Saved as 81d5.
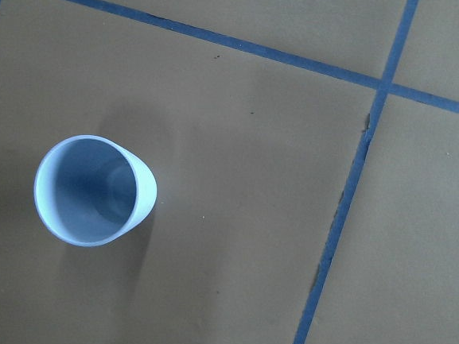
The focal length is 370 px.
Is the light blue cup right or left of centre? left
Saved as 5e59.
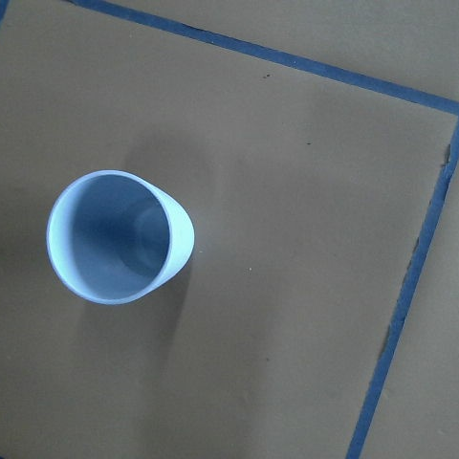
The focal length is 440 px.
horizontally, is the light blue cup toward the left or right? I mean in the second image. left
